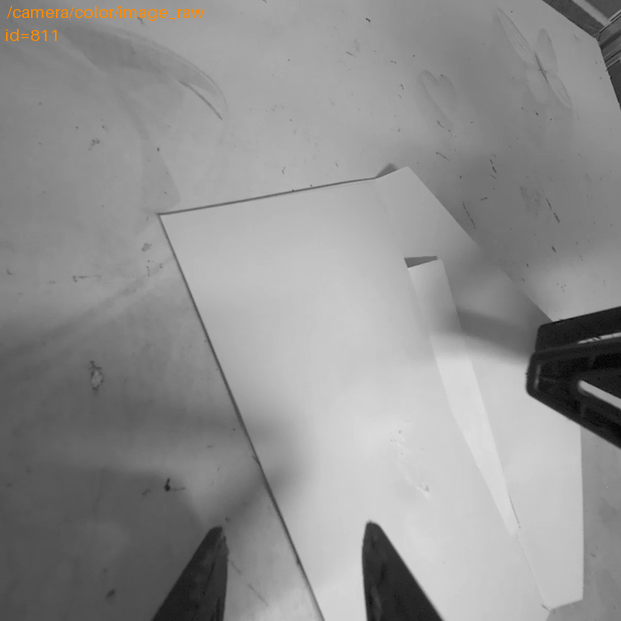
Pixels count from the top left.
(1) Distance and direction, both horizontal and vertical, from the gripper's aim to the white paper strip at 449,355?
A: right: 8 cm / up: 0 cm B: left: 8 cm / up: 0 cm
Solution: A
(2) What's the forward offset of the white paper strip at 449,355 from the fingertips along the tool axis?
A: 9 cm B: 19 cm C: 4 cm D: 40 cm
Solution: A
